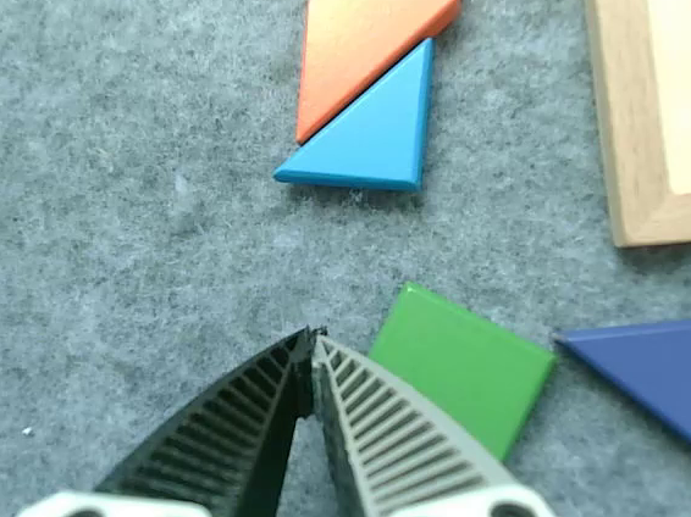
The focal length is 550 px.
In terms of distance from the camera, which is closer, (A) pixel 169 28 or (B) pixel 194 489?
(B) pixel 194 489

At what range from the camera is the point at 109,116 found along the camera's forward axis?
14.4 cm

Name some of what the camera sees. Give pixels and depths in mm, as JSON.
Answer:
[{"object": "light blue triangle", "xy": [366, 137], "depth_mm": 126}, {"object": "wooden tray", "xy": [629, 132], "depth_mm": 117}, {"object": "green square", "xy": [464, 367], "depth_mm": 119}]

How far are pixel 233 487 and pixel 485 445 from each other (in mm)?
59

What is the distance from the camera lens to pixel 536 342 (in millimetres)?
126

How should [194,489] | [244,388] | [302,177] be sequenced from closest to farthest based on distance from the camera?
[194,489], [244,388], [302,177]

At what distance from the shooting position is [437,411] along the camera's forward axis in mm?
97

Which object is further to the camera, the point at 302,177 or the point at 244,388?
the point at 302,177

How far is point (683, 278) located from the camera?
0.400ft

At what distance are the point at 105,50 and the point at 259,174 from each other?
0.055 m

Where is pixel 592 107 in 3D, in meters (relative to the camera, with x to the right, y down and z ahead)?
(0.056, -0.034, 0.127)

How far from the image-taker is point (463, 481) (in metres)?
0.082

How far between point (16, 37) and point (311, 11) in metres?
0.086

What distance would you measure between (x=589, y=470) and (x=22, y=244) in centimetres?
15.1

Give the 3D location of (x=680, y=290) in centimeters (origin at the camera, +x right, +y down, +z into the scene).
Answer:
(7.2, 0.7, 12.2)

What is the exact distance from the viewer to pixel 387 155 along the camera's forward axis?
12.4 cm

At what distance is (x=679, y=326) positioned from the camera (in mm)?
114

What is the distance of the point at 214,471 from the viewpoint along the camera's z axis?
0.280ft
